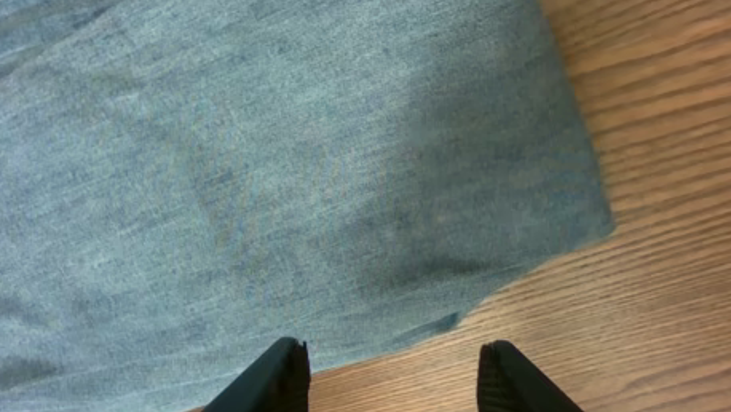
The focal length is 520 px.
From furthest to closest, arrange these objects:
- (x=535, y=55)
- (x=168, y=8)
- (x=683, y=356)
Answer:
(x=683, y=356) → (x=168, y=8) → (x=535, y=55)

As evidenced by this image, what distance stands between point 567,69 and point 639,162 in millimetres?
53

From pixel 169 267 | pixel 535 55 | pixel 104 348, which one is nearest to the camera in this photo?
pixel 535 55

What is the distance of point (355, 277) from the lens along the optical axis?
270mm

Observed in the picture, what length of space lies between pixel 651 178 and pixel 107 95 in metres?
0.258

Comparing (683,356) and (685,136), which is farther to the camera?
(683,356)

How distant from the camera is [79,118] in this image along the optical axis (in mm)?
263

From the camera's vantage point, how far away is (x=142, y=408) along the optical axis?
13.22 inches

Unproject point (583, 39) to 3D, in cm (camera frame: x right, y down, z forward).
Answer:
(9.0, -6.9, 20.5)

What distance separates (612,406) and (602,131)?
151mm

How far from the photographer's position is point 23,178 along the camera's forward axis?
0.930 ft

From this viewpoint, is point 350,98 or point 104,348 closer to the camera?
point 350,98

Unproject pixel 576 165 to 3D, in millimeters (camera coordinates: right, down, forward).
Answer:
(94, -18, 225)

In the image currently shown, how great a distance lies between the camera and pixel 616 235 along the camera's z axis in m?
0.235

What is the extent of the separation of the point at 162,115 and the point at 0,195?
0.113m

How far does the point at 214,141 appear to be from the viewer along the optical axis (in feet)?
0.833

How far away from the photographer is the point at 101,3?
9.35 inches

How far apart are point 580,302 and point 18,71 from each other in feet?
0.983

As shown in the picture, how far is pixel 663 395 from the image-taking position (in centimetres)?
26.4

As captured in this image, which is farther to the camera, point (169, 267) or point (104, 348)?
point (104, 348)

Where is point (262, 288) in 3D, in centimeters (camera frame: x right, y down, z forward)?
(-5.5, 4.4, 28.3)

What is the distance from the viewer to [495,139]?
0.228 metres

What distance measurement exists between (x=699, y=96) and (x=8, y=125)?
0.330 m
